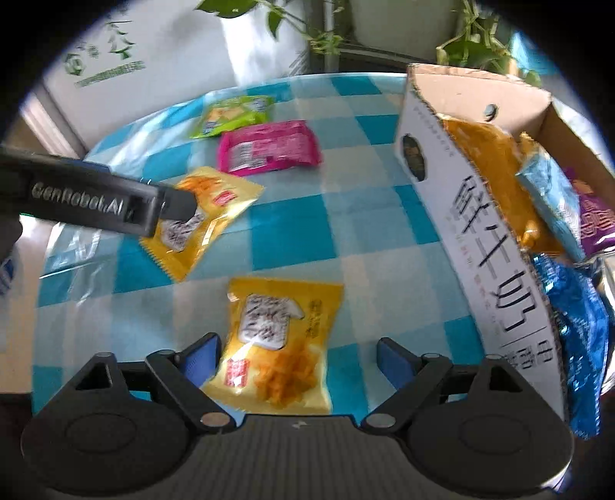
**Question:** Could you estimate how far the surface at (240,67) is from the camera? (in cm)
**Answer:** 30.4 centimetres

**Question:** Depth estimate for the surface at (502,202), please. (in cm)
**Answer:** 14.2 centimetres

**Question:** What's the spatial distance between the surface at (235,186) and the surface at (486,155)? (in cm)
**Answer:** 18.3 centimetres

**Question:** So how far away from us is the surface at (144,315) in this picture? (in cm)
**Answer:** 17.7 centimetres

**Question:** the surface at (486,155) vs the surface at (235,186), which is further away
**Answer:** the surface at (235,186)

